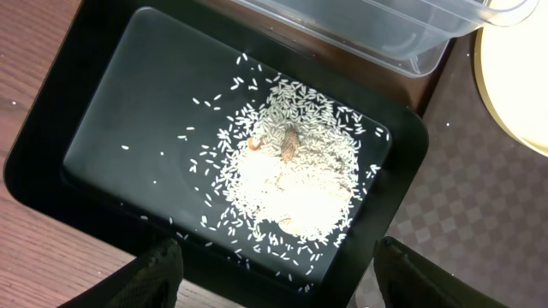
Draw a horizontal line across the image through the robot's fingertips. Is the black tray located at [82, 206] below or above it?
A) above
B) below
A)
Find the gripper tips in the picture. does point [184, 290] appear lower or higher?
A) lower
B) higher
A)
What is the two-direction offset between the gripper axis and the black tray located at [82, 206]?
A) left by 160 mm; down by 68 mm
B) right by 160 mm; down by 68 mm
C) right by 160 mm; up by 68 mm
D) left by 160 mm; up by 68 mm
A)
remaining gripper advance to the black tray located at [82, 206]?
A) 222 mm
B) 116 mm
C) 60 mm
B)
